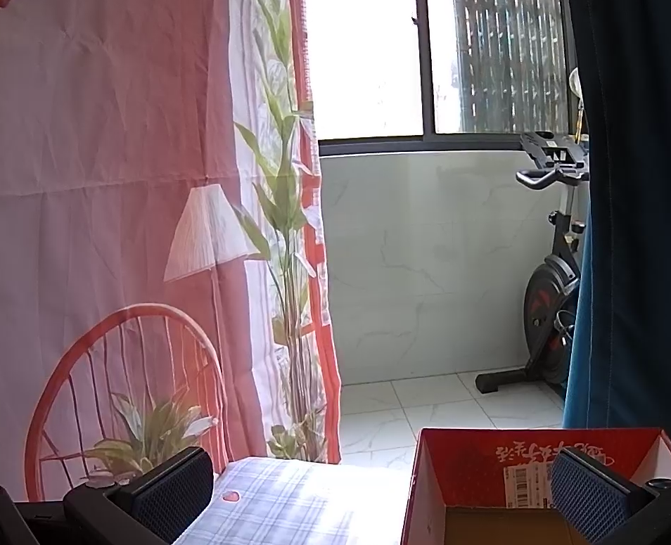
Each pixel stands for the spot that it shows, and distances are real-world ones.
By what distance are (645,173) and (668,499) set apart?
63.1cm

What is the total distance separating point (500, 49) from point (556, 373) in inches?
59.77

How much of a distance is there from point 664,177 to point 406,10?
1.93 metres

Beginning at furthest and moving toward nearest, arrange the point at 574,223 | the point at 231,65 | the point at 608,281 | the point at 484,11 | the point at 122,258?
the point at 484,11
the point at 574,223
the point at 231,65
the point at 608,281
the point at 122,258

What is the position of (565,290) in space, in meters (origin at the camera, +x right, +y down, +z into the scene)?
(0.822, 0.051, 1.768)

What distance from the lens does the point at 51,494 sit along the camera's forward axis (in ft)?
1.45

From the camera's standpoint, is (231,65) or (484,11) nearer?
(231,65)

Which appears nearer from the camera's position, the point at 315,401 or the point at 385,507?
the point at 385,507

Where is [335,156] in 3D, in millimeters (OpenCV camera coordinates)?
(-6, -492, 2195)

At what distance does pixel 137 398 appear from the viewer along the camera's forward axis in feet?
1.95

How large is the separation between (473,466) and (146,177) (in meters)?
0.54

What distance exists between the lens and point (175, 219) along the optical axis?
2.237ft

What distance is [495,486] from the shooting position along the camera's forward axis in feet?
1.96

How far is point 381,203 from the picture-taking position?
2236 millimetres

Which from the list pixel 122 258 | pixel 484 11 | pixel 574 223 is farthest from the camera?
pixel 484 11

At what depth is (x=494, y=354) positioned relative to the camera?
235.6 cm

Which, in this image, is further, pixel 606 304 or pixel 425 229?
pixel 425 229

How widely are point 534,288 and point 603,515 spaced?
83.26 inches

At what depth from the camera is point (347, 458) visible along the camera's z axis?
1.73 meters

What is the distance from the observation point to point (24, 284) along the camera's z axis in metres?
0.44

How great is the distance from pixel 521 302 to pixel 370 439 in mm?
989

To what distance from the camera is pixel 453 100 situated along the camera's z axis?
2.28 meters

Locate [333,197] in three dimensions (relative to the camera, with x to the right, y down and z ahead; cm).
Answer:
(-1.0, -31.6, 222.1)
